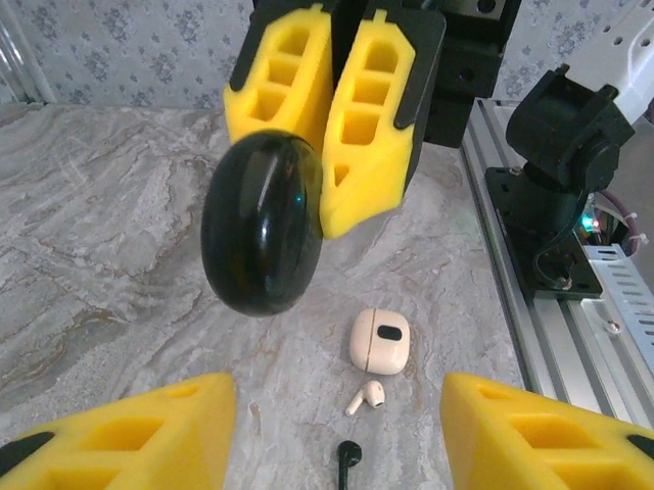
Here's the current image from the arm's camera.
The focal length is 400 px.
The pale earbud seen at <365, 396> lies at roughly 0.29 meters from the camera.
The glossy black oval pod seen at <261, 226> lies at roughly 0.08 meters from the camera.
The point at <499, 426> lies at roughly 0.06 meters from the camera.
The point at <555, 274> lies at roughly 0.37 meters from the camera.
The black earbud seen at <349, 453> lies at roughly 0.26 meters from the camera.
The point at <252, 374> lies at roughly 0.31 meters from the camera.
